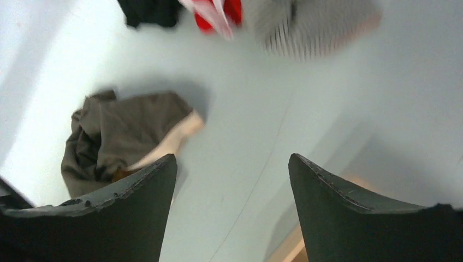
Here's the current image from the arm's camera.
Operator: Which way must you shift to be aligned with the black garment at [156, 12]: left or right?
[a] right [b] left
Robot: b
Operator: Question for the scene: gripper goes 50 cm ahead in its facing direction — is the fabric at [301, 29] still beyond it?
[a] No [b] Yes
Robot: a
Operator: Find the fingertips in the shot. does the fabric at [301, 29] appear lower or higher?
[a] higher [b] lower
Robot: a
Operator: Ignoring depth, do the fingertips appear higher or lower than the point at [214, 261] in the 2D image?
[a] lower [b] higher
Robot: b
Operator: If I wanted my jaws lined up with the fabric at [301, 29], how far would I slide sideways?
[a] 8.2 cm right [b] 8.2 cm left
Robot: a
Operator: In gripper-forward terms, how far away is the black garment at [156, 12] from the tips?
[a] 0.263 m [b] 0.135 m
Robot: a
